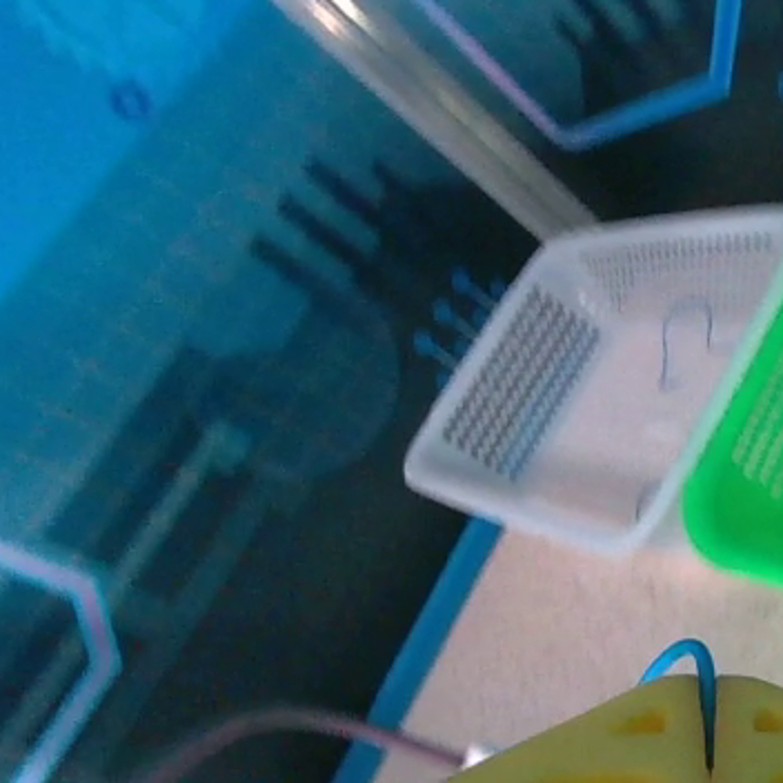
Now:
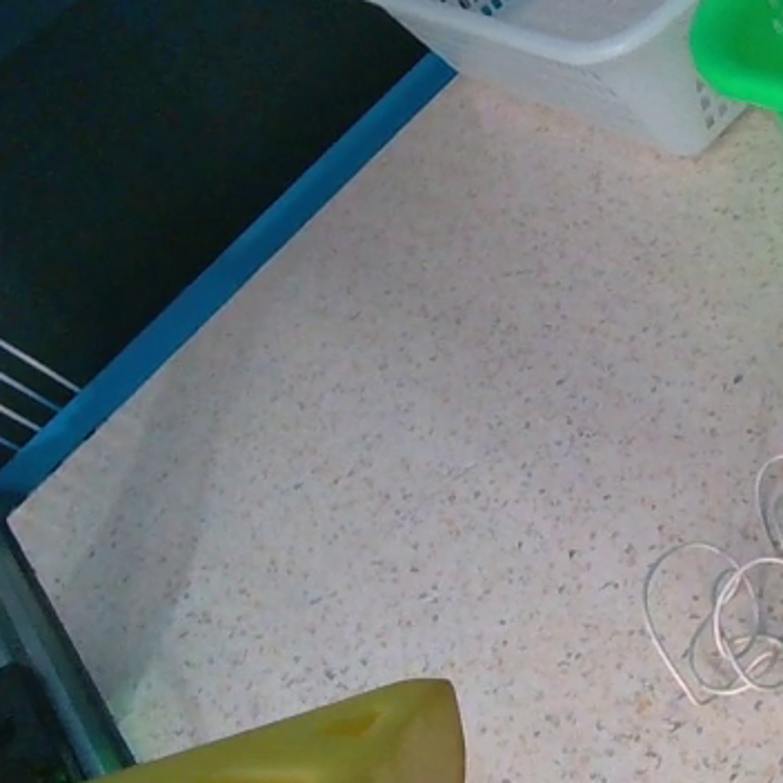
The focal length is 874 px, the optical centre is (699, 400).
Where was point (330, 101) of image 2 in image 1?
[428, 549]
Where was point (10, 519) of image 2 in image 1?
out of view
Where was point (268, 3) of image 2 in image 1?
[366, 499]
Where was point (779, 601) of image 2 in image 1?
out of view
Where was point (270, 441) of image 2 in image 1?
out of view
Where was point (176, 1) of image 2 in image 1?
[301, 528]
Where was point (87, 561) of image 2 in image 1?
out of view
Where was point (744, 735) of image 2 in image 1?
out of view
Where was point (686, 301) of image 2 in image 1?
hidden
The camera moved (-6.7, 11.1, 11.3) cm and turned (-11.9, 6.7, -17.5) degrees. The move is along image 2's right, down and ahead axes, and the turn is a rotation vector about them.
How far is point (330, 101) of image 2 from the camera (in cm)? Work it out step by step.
Match in image 1: (428, 549)
Lens distortion: small
Without the rotation = (428, 549) rotated by (11.9, -6.7, 17.5) degrees = (308, 263)
Shift in y = 263 - 101 = 162 px
Pixels from centre = 263 - 400 = -137 px
Depth = (focal length · move down - pixels from centre · move ahead) / shift = (874 · 11.1 - (-137) · 11.3) / 162 = (9701.4 - (-1548.1)) / 162 = 11249.5 / 162 = 69.4 cm
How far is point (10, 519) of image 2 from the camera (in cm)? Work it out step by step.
Match in image 1: out of view, so can't triangulate
Estimated depth ≈ 54.6 cm
